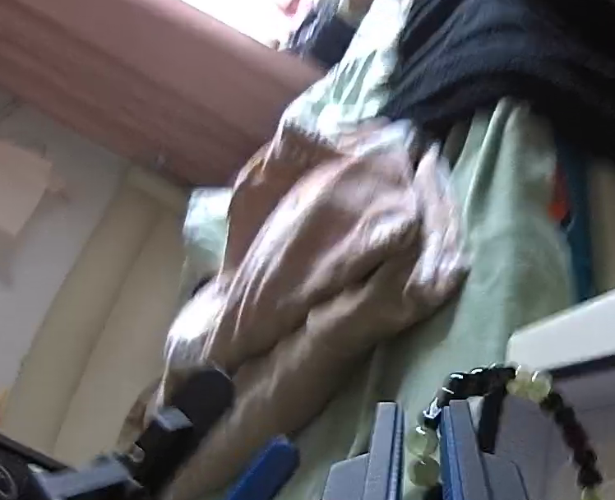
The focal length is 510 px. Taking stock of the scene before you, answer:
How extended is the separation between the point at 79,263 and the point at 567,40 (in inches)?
86.87

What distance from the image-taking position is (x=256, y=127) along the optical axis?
2.09 meters

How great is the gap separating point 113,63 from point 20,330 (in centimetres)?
121.6

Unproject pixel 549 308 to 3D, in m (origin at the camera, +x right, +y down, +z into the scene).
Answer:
(0.205, 0.049, 0.396)

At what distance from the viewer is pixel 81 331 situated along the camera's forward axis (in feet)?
7.07

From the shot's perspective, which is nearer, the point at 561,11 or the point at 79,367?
the point at 561,11

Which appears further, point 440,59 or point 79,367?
point 79,367

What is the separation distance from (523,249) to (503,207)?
0.06m

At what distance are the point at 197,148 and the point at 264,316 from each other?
1817mm

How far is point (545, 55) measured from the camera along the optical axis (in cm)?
60.5

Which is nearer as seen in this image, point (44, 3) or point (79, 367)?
point (44, 3)

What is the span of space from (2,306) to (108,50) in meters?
1.20

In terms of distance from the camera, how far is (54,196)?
230.3cm

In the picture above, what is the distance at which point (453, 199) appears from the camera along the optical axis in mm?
536

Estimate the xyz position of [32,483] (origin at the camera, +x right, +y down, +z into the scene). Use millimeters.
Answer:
(-86, 65, 125)

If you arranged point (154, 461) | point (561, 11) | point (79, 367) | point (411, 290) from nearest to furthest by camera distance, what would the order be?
point (154, 461)
point (411, 290)
point (561, 11)
point (79, 367)

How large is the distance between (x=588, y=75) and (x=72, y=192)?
235.4 centimetres

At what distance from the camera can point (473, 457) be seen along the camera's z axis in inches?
3.53

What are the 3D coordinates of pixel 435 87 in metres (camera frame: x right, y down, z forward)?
(0.163, -0.220, 0.642)

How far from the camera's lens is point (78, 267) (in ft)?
7.39

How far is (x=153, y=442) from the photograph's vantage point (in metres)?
0.15

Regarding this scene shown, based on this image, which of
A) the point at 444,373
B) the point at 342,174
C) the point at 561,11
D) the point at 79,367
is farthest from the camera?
the point at 79,367

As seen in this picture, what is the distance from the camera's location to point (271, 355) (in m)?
0.62
